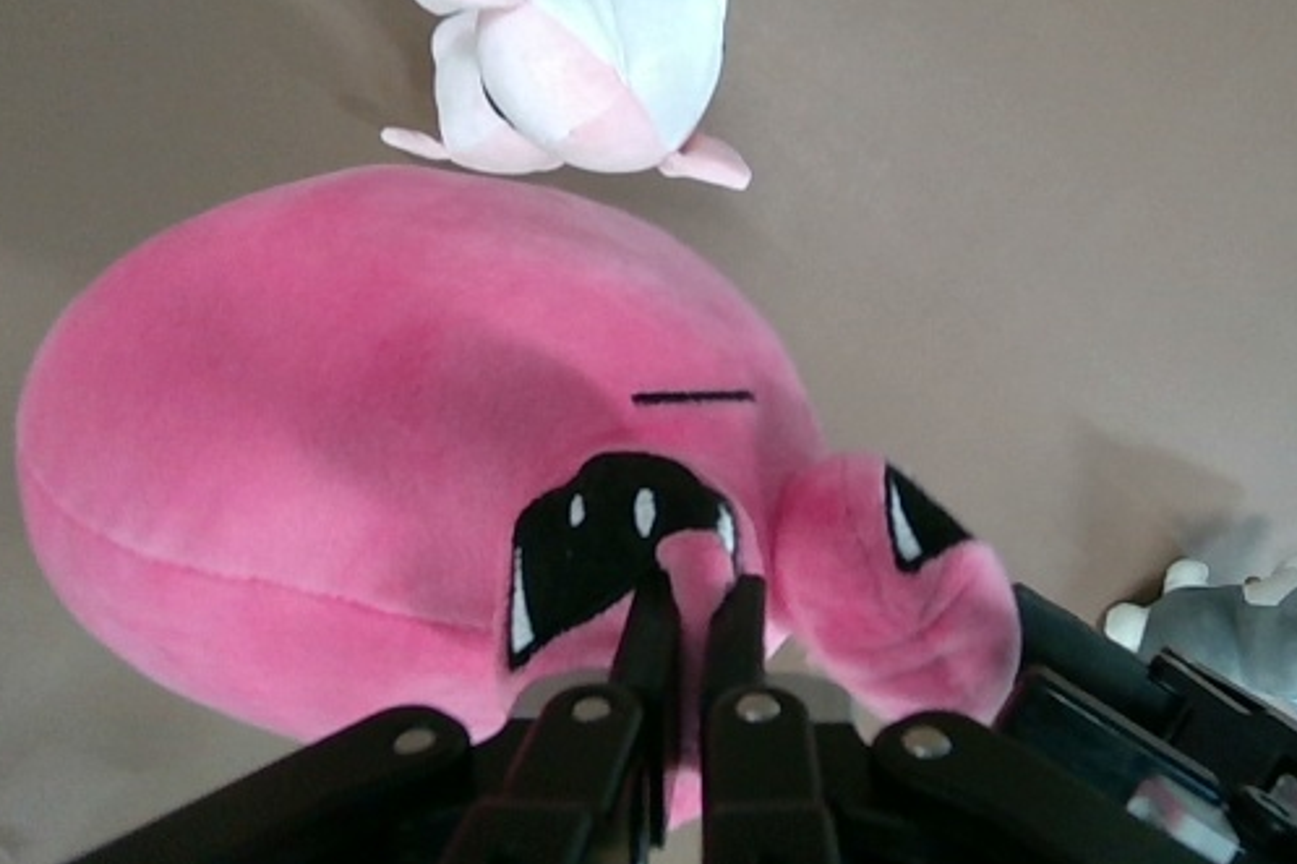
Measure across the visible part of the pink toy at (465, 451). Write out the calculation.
Real size ≈ 15.4 cm
Edge pixels: (19, 451), (825, 451)
Apparent size = 825 - 19 = 806 px
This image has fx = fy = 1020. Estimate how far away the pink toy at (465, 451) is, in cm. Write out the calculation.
Distance = focal length * real size / apparent size = 1020 * 15.4 / 806 = 19.5 cm
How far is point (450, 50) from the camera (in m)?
0.504
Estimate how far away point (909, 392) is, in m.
0.727
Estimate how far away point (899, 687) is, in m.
0.187
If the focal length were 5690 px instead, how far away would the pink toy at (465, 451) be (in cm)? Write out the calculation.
Distance = focal length * real size / apparent size = 5690 * 15.4 / 806 = 108.7 cm
